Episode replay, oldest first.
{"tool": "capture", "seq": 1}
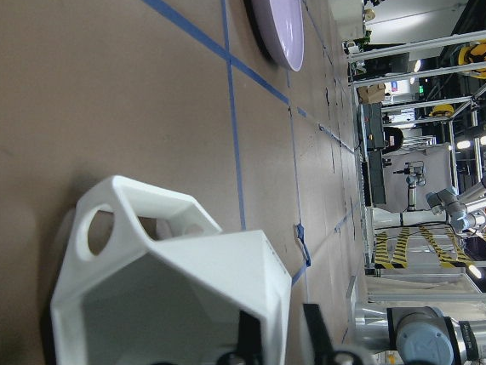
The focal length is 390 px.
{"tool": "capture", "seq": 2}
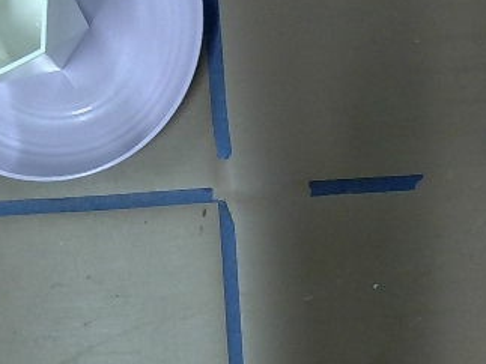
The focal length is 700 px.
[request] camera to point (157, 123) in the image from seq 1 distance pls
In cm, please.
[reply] 22.2 cm
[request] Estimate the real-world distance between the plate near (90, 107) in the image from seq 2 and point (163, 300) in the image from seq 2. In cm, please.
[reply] 13.7 cm
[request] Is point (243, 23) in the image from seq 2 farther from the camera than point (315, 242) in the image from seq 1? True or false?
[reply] False
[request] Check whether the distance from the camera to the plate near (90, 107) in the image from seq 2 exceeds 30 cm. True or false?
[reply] True
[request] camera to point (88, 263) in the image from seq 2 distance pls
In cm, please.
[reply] 47.1 cm
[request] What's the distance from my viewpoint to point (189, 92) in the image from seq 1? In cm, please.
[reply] 26.6 cm
